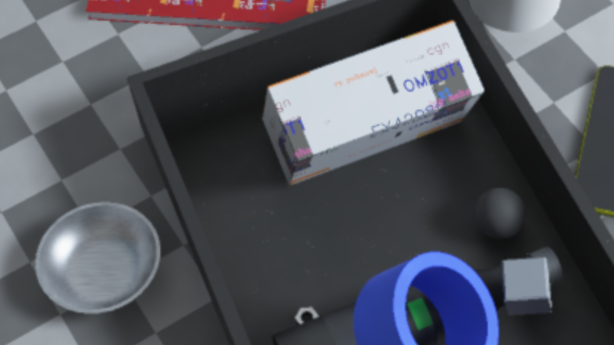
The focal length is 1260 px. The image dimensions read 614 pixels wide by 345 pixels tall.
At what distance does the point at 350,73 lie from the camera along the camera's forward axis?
1018mm

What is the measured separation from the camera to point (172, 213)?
1.085m

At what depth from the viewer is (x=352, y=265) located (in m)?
1.047

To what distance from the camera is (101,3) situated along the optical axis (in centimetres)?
119.5

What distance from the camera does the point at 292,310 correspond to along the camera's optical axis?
102.9 cm

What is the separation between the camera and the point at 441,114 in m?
1.049

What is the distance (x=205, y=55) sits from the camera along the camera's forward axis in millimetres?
1079

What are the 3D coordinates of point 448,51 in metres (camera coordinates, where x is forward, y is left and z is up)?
(1.029, -0.116, 0.100)

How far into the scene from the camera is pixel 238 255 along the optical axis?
3.470 feet

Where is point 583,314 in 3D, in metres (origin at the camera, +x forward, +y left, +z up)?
(1.014, -0.224, -0.115)

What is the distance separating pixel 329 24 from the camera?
1103mm

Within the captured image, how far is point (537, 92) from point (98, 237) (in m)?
0.411

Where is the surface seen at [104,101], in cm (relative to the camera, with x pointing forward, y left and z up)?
(115.1, 18.5, 6.5)
